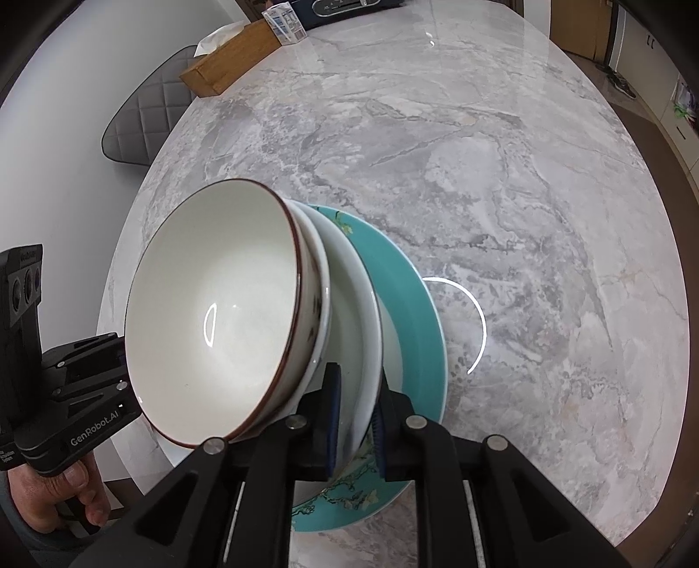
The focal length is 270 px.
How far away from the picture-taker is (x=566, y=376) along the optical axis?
0.13m

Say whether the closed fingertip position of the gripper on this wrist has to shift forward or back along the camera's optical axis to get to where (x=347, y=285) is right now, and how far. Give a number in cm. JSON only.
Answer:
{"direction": "back", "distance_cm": 2.5}

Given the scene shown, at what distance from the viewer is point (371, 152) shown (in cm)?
21.5

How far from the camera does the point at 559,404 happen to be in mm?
127

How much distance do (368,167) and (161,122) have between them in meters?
0.85

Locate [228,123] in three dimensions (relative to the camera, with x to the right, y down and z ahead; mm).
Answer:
(-190, -279, 317)

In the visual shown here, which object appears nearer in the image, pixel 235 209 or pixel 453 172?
pixel 235 209

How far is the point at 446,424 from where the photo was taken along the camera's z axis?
5.85 inches

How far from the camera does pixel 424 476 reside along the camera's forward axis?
0.06 meters

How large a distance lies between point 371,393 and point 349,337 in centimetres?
2.4

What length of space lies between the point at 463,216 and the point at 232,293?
0.16 meters

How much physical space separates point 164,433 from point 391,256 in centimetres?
13.8

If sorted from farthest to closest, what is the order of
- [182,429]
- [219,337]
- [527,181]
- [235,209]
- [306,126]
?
[306,126], [527,181], [219,337], [235,209], [182,429]

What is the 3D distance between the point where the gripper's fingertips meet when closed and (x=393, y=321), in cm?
3.4

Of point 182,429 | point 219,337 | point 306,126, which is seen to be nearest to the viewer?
point 182,429

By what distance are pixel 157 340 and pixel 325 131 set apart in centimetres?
24.7

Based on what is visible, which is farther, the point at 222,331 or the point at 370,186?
the point at 370,186

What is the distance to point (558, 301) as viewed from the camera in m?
0.14

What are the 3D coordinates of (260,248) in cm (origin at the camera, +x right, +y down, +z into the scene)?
(-4.6, -2.8, 13.0)

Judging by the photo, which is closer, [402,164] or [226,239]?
[226,239]

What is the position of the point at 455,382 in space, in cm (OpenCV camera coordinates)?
(6.6, 5.0, 15.4)

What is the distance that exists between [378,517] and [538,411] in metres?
0.13

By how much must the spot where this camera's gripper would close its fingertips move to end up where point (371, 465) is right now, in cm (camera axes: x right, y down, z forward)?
(1.1, 5.3, 0.0)

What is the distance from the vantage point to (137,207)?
35.8 cm

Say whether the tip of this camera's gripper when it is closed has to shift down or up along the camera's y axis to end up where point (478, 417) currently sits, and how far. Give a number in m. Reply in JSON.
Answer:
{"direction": "down", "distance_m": 0.035}

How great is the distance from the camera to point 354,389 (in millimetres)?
101

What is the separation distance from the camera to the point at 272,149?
25.8 centimetres
